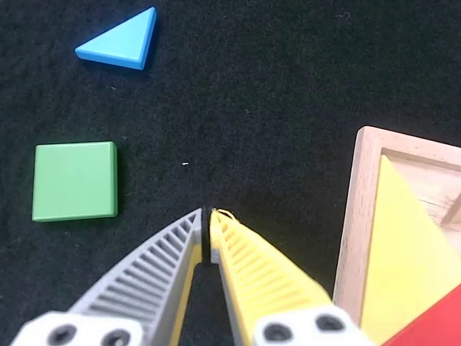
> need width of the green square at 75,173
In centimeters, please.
3.6 centimeters
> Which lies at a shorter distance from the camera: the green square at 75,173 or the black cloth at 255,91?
the green square
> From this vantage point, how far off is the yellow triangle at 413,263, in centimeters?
15.6 centimeters
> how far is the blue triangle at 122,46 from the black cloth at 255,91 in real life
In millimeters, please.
73 millimeters
